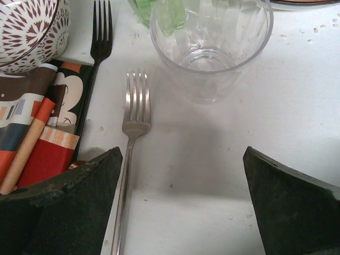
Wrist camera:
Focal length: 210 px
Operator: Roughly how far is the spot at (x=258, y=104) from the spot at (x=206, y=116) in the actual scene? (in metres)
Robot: 0.047
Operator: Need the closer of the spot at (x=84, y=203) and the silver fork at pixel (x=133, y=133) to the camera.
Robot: spot at (x=84, y=203)
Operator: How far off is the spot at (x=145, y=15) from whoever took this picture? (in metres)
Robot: 0.197
